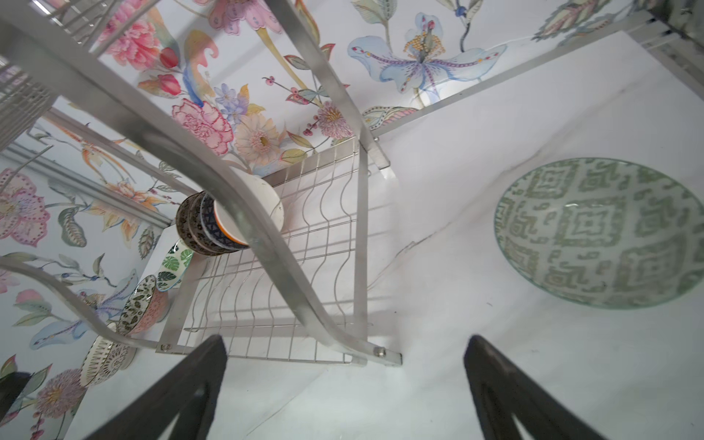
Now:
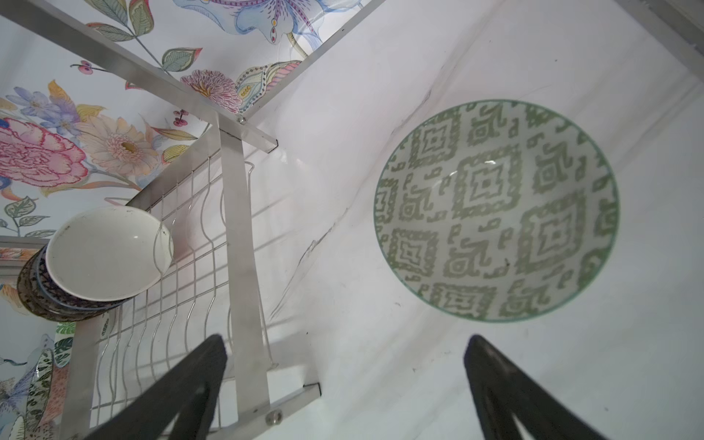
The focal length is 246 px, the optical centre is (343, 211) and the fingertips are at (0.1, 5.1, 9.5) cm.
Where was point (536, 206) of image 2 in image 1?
[636, 247]
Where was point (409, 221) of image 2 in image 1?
[516, 237]
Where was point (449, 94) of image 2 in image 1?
[560, 154]
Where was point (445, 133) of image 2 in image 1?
[561, 177]
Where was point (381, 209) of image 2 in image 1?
[500, 218]
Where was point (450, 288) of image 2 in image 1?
[553, 288]
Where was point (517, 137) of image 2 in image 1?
[626, 190]
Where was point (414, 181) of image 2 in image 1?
[525, 208]
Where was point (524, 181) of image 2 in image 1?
[626, 226]
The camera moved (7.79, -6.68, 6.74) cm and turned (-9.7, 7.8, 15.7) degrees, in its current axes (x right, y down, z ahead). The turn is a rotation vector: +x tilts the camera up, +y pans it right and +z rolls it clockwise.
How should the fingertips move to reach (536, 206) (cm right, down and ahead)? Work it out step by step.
In image 1: (636, 247)
Lens distortion: small
Without the rotation = (636, 247) rotated by (9.7, -7.8, -15.7) degrees = (563, 137)
Shift in y = 137 − 206 = -69 px
Pixels from centre = 137 − 211 = -74 px
Depth = (focal length × move down − pixels from centre × move ahead) ÷ shift = (246 × (-6.68) − (-74) × 6.74) ÷ (-69) = (-1643.28 − (-498.76)) ÷ (-69) = -1144.52 ÷ (-69) = 16.6 cm
Right of the camera = (x − centre x) × depth ÷ focal length = (536 − 343) × 16.6 ÷ 246 = 13.0 cm
Down from the camera = (y − centre y) × depth ÷ focal length = (206 − 211) × 16.6 ÷ 246 = -0.3 cm
From the fingertips = (right, down, depth) − fingertips = (13.0, -0.3, 16.6) − (0.1, 5.1, 9.5) = (12.9, -5.4, 7.1) cm
Between the fingers? no
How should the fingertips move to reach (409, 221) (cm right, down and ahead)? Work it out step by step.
In image 1: (516, 237)
Lens distortion: small
Without the rotation = (516, 237) rotated by (9.7, -7.8, -15.7) degrees = (467, 155)
Shift in y = 155 − 221 = -66 px
Pixels from centre = 155 − 211 = -56 px
Depth = (focal length × move down − pixels from centre × move ahead) ÷ shift = (246 × (-6.68) − (-56) × 6.74) ÷ (-66) = (-1643.28 − (-377.44)) ÷ (-66) = -1265.84 ÷ (-66) = 19.2 cm
Right of the camera = (x − centre x) × depth ÷ focal length = (409 − 343) × 19.2 ÷ 246 = 5.2 cm
Down from the camera = (y − centre y) × depth ÷ focal length = (221 − 211) × 19.2 ÷ 246 = 0.8 cm
From the fingertips = (right, down, depth) − fingertips = (5.2, 0.8, 19.2) − (0.1, 5.1, 9.5) = (5.1, -4.3, 9.7) cm
Between the fingers? no
